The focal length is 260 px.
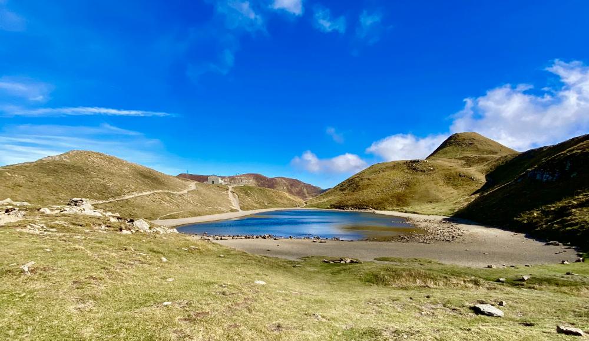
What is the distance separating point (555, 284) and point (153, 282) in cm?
2965

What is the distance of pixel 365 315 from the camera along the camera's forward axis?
1316 cm

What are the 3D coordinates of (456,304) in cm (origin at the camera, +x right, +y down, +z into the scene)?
(934, 771, 1523)

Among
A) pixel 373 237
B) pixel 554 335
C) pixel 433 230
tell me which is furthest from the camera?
pixel 433 230

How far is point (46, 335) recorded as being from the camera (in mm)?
8125

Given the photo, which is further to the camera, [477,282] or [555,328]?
[477,282]

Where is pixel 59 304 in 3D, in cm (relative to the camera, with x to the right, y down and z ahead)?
(-922, 525, 1037)

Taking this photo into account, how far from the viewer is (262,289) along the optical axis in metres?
16.6

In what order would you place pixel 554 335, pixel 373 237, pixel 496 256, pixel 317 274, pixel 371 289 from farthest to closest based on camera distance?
pixel 373 237
pixel 496 256
pixel 317 274
pixel 371 289
pixel 554 335

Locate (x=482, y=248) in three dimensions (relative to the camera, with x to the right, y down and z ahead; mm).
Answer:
(32272, 13324, 45531)

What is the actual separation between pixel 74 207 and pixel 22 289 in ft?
106

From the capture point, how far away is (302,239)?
60312 mm

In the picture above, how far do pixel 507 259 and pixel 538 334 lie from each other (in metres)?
33.4

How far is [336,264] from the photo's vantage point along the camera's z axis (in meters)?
31.1

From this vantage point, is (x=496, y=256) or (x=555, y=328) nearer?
(x=555, y=328)

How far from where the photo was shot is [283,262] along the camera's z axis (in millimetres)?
31719

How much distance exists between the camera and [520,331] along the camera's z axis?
10430 mm

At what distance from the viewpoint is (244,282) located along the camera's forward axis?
17781mm

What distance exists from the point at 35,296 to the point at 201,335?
7.37 meters

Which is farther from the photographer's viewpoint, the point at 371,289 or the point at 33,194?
the point at 33,194

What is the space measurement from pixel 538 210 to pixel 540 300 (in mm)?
71427

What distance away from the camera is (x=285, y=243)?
174 feet

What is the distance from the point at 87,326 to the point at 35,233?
1903cm
